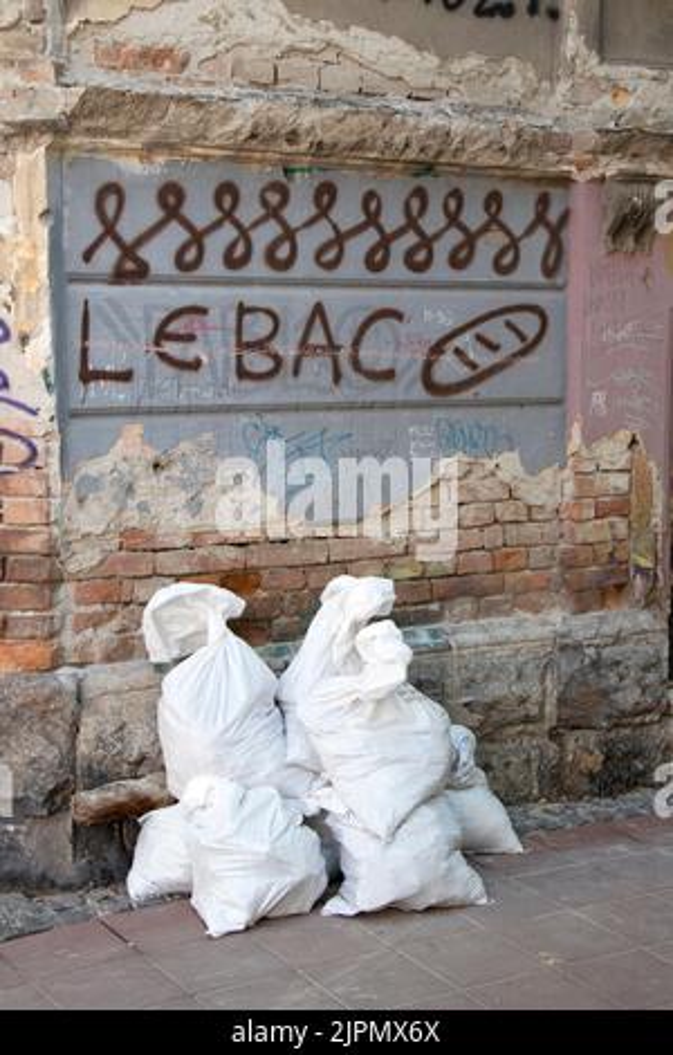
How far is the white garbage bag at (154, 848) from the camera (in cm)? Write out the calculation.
Endpoints: (160, 808), (159, 898)
True span ~ 29.7 cm
Span in pixels = sqrt((160 - 159)**2 + (898 - 808)**2) = 90 px
Focal length ~ 1430 px
Depth = focal length * true span / span in pixels = 1430 * 29.7 / 90 = 471.9 cm
